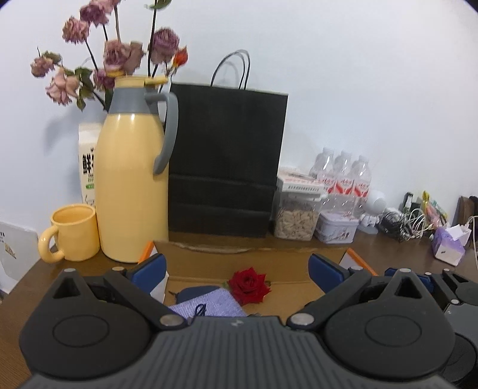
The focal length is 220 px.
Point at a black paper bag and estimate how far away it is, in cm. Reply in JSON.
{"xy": [227, 162], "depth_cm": 46.7}
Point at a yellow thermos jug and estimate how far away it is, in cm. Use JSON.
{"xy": [131, 179], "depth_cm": 31.4}
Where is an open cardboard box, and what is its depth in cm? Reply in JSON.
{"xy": [254, 257], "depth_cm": 33.3}
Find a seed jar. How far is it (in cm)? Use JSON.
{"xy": [296, 218], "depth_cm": 50.1}
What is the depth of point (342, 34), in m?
0.47
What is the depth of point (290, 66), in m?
0.51
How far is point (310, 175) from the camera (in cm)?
59.7
